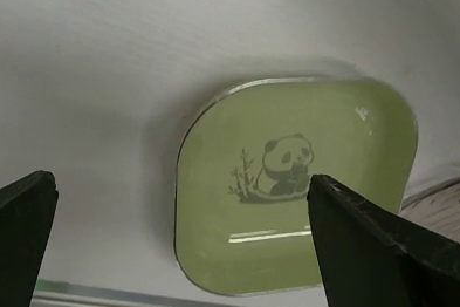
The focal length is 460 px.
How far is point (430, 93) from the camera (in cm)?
29.4
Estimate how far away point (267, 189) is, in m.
0.30
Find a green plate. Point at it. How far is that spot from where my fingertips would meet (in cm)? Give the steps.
Where the fingertips would meet: pixel (179, 184), depth ≈ 14.9 cm
Green plate: pixel (249, 154), depth ≈ 28.3 cm
Ahead = object depth - fingertip depth = 28.3 - 14.9 = 13.4 cm
Right of the fingertips ≈ 3.9 cm
Down from the fingertips ≈ -0.3 cm
Straight-line distance = √(ahead² + right² + down²) = √(13.4² + 3.9² + (-0.3)²) = 14.0 cm
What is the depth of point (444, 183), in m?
0.33
